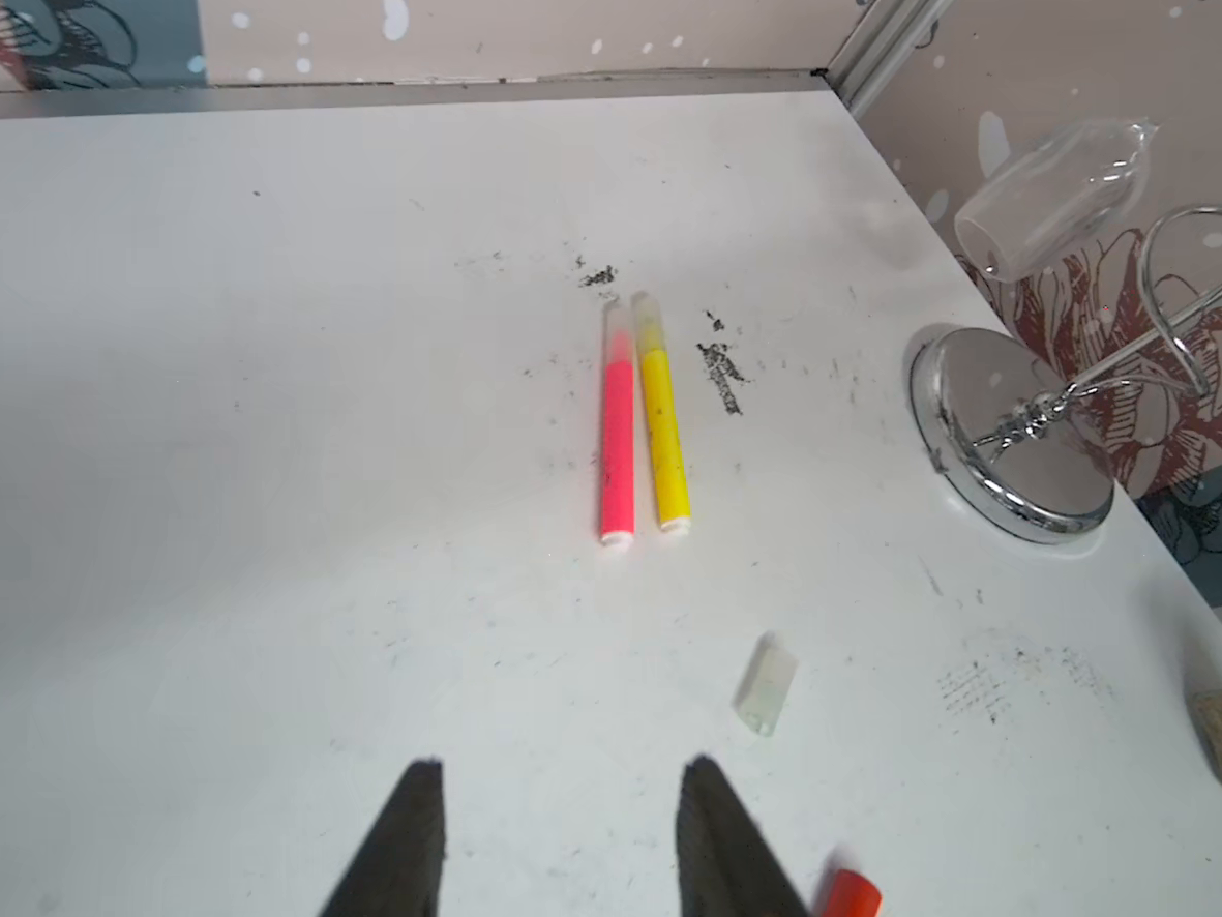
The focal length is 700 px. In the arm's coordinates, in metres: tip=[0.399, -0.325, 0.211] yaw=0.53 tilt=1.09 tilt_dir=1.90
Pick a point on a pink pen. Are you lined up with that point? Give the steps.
Pink pen: at (620, 515)
Where the gripper would land, going straight down: (364, 848)
Offset right in the picture ≈ 0.100 m
Offset up in the picture ≈ 0.127 m
Picture right, in the arm's axes = (cos(yaw), sin(yaw)) = (cos(0.53), sin(0.53)) = (0.863, 0.506)
Picture up, in the arm's axes = (-sin(yaw), cos(yaw)) = (-0.506, 0.863)
Move = offset right * picture right + offset up * picture up = 0.100 * (0.863, 0.506) + 0.127 * (-0.506, 0.863) = (0.022, 0.160) m
New position = tip + move = (0.399, -0.325) + (0.022, 0.160) = (0.421, -0.165) m
Length of the move = sqrt(0.022^2 + 0.160^2) = 0.162 m
Lined up (within 0.02 m)? 0.162 >= 0.02, so no
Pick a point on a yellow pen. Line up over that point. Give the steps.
Yellow pen: at (655, 368)
Where the gripper would land, going straight down: (364, 848)
Offset right in the picture ≈ 0.126 m
Offset up in the picture ≈ 0.213 m
Picture right, in the arm's axes = (cos(yaw), sin(yaw)) = (cos(0.53), sin(0.53)) = (0.863, 0.506)
Picture up, in the arm's axes = (-sin(yaw), cos(yaw)) = (-0.506, 0.863)
Move = offset right * picture right + offset up * picture up = 0.126 * (0.863, 0.506) + 0.213 * (-0.506, 0.863) = (0.001, 0.248) m
New position = tip + move = (0.399, -0.325) + (0.001, 0.248) = (0.400, -0.077) m
Length of the move = sqrt(0.001^2 + 0.248^2) = 0.248 m
Lined up before the move (within 0.02 m)? 0.248 >= 0.02, so no
